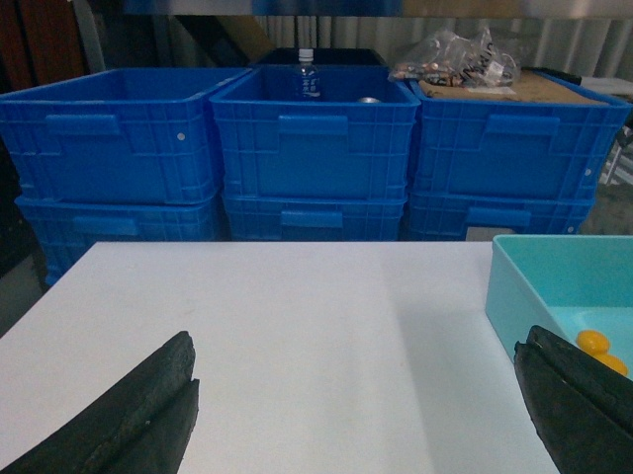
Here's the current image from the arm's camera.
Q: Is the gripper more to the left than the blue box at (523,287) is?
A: Yes
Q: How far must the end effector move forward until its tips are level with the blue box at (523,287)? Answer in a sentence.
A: It's 23.3 centimetres.
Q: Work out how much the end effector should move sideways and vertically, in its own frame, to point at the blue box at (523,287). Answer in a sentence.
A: The gripper should go 18.2 centimetres to the right and 15.8 centimetres down.
